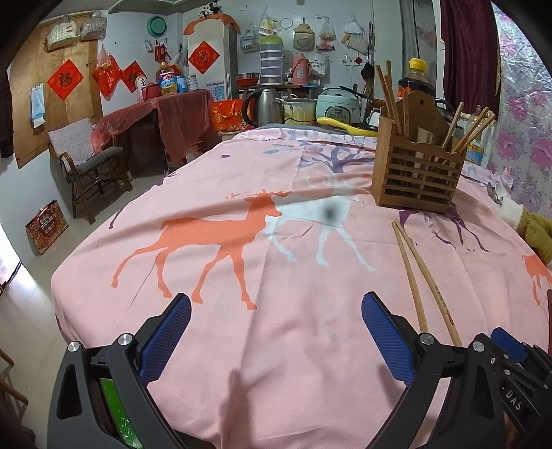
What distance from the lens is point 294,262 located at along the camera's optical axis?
21.9 cm

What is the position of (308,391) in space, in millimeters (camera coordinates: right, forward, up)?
(22, 118, -108)

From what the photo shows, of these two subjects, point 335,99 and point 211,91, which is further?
point 211,91

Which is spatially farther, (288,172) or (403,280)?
(288,172)

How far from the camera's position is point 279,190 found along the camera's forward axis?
334 mm

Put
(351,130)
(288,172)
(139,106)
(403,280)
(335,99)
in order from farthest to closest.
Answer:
(139,106), (335,99), (351,130), (288,172), (403,280)

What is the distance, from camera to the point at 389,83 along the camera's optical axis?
21.1 cm

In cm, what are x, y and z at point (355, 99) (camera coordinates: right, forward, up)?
(36.4, 79.1, 63.1)

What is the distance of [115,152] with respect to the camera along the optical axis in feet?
4.15

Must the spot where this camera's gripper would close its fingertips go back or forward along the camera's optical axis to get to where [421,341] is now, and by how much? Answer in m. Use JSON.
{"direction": "back", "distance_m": 0.068}

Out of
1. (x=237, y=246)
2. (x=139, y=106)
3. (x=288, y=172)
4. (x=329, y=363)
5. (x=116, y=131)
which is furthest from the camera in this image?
(x=116, y=131)

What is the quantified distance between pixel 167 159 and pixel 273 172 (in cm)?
167.1

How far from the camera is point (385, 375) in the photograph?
4.74 inches

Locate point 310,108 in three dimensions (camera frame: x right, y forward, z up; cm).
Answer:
(15.9, 87.1, 60.0)

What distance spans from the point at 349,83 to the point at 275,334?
263.3 cm

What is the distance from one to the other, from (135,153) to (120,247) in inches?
90.80

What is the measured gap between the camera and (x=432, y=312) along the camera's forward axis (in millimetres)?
158

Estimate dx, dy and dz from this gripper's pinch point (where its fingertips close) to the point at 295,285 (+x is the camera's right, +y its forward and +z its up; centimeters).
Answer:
(1.7, 6.6, -1.2)

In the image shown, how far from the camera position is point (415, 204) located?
0.957 ft

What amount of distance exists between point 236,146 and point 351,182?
0.36 metres

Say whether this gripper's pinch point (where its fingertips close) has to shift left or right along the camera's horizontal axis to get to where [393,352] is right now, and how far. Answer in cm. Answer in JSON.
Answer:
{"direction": "right", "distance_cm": 5.1}

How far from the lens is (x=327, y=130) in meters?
0.81

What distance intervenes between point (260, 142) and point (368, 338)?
59.1 centimetres

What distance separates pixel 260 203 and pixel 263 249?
0.09 meters

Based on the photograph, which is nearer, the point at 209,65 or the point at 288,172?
the point at 288,172

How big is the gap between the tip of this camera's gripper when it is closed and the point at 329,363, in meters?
0.07

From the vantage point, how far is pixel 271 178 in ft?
1.23
